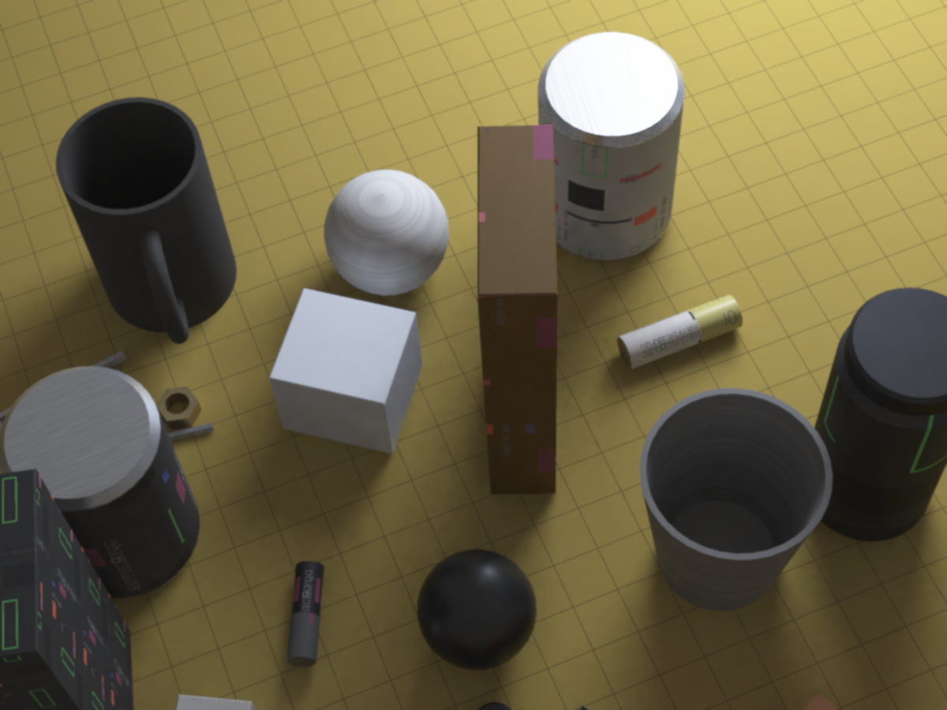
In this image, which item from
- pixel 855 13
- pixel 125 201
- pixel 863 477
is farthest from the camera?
pixel 855 13

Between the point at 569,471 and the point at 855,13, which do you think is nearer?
the point at 569,471

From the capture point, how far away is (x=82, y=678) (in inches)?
28.14

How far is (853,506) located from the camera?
2.675 feet

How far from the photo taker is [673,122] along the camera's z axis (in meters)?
0.854

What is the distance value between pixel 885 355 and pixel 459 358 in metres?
0.254

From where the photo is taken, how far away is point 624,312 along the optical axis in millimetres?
921

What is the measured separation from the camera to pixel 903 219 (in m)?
0.945

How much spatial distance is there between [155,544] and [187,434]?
0.301ft

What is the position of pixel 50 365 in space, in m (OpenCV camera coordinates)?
(-0.227, 0.006, 0.918)

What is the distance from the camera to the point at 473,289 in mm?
932

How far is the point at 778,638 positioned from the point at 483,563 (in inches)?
5.97

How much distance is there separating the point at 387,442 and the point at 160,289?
0.454 feet

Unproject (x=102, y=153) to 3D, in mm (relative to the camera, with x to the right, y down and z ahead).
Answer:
(-193, -105, 888)

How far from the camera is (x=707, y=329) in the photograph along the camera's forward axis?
0.897 meters

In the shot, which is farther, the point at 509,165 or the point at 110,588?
the point at 110,588

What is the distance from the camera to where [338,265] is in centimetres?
89.9

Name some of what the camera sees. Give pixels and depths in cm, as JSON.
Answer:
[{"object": "block", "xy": [347, 370], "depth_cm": 84.7}]
